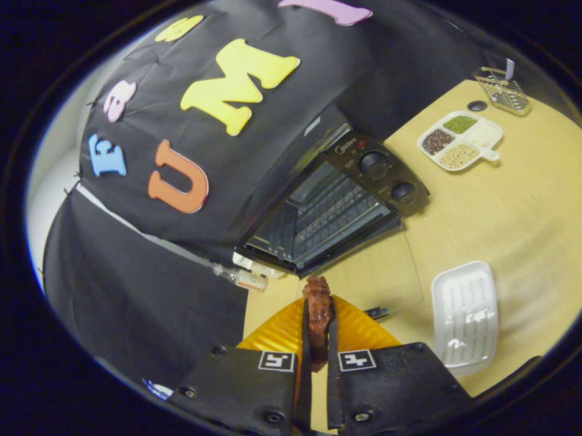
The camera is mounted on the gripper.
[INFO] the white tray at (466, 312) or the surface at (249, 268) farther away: The surface at (249, 268).
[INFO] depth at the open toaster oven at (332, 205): 0.43 meters.
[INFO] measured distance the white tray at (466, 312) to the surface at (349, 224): 0.27 meters.
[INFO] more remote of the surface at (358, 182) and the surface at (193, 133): The surface at (193, 133).
